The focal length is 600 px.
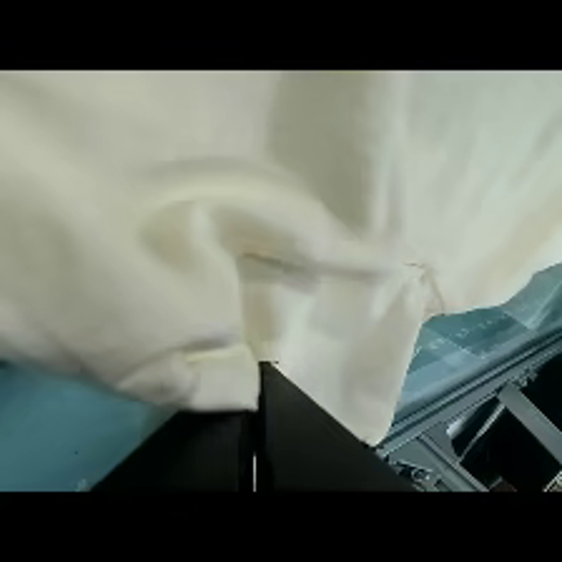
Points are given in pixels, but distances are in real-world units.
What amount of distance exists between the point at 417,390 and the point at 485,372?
0.455 ft

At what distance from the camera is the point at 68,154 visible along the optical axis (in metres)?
0.120

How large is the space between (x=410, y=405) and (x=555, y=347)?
280 millimetres

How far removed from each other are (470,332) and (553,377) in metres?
0.244

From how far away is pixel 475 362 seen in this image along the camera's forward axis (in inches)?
18.05

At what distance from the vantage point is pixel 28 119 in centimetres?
11.2

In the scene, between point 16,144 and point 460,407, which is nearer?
point 16,144

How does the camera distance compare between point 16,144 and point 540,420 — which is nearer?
point 16,144

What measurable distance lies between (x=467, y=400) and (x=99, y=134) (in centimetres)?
44.4

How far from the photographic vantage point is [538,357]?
0.575 metres

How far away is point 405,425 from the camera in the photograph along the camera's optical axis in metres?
0.430

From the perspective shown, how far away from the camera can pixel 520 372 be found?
0.555 m

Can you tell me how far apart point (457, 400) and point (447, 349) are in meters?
0.115

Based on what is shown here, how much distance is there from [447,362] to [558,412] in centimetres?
24.5

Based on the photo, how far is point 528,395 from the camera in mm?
580

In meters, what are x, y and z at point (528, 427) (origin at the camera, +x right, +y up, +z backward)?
(0.249, -0.128, -0.563)

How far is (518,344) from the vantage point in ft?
1.728

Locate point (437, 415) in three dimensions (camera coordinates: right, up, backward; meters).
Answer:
(0.137, -0.097, -0.467)

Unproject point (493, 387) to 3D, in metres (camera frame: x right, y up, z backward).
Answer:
(0.203, -0.085, -0.528)

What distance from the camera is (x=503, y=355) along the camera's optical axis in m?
0.511
